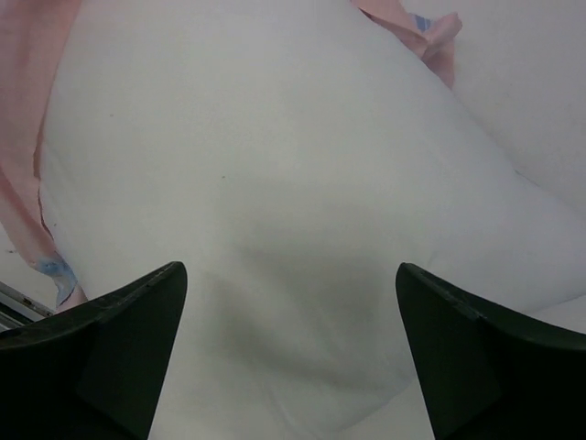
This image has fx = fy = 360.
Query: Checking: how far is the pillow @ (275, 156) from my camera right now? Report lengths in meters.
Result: roughly 0.190 meters
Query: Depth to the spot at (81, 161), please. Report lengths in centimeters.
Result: roughly 21.0 centimeters
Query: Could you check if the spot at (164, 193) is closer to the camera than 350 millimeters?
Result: yes
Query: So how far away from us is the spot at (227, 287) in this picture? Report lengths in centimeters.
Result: roughly 18.7 centimeters
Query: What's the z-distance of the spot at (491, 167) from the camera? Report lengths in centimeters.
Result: roughly 19.1 centimeters
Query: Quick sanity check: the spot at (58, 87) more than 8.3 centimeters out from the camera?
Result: yes
